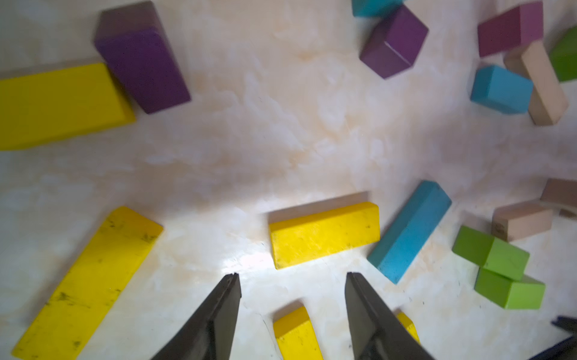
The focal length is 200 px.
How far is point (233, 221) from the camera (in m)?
0.15
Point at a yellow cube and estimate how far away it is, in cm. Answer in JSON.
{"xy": [55, 105], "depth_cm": 10.4}
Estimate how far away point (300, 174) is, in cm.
16.1
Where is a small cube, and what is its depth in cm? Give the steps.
Pixel: (395, 41)
Opposite edges: (375, 27), (415, 60)
Size in pixels = sqrt((415 - 375)^2 + (60 - 27)^2) = 52 px
Actual size ≈ 3.9 cm
Depth = focal length * actual size / size in pixels = 200 * 3.9 / 52 = 15.0 cm
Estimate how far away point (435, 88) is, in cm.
18.8
